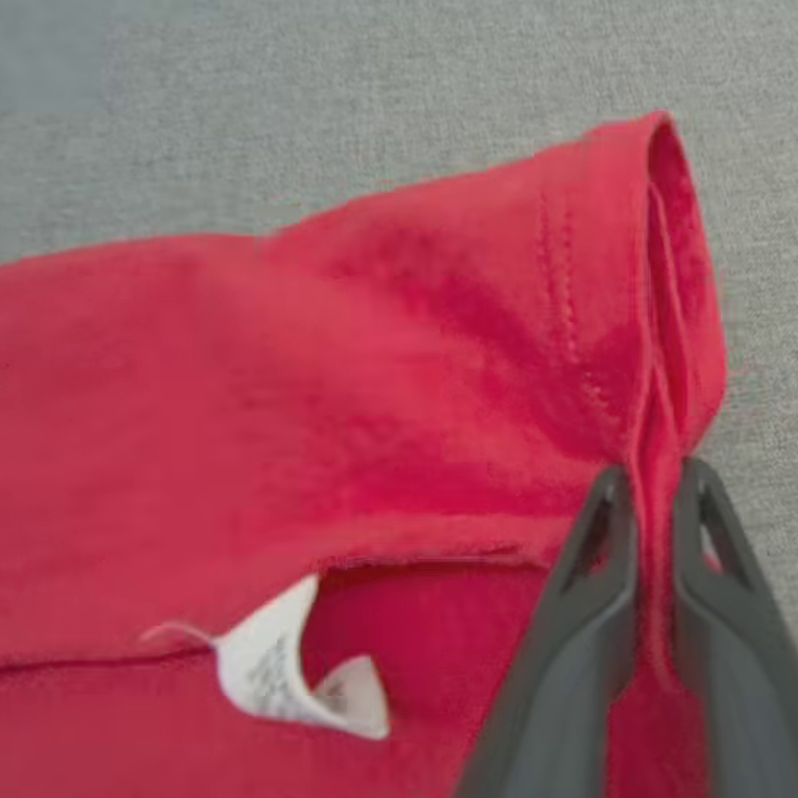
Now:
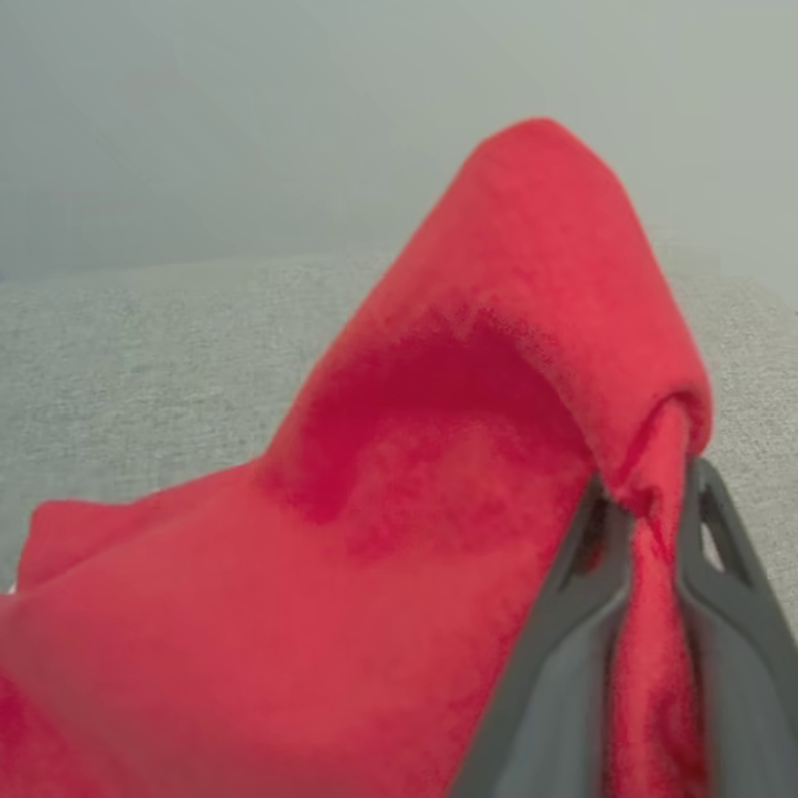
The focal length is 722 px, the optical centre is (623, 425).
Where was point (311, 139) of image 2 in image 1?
out of view
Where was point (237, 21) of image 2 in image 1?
out of view
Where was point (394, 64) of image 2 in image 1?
out of view
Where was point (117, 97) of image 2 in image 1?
out of view
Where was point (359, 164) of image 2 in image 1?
out of view
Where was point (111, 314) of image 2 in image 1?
out of view
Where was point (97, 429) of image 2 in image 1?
out of view
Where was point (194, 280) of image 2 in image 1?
out of view
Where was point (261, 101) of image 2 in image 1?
out of view
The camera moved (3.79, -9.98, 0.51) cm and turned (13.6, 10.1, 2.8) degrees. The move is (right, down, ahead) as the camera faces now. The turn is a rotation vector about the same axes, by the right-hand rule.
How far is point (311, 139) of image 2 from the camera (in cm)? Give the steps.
In image 1: out of view, so can't triangulate
Depth ~ 54.9 cm
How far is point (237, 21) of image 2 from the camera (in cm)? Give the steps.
In image 1: out of view, so can't triangulate
Depth ~ 47.7 cm
